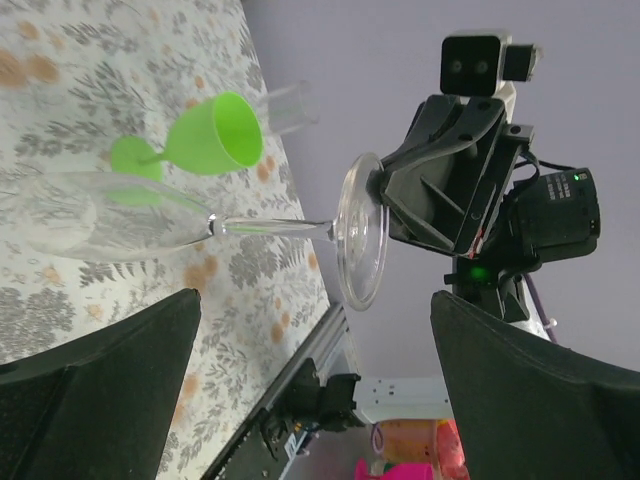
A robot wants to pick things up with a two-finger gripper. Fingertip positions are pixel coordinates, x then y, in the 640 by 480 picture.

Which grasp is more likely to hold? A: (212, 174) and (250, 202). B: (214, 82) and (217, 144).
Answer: B

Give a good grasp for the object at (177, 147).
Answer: [[185, 103], [216, 180]]

